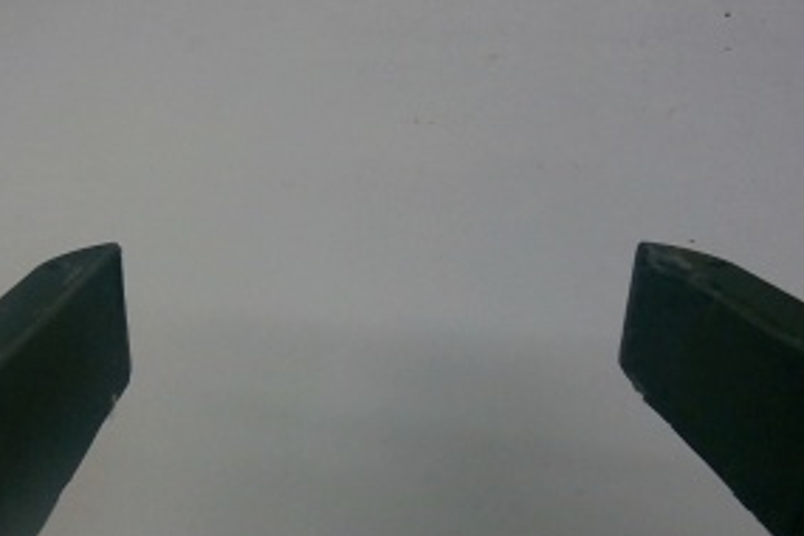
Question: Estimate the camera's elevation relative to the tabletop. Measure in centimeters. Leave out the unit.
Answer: 17.0

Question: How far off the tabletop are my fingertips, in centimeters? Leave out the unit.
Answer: 7.8

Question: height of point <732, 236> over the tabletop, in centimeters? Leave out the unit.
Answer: 0.0

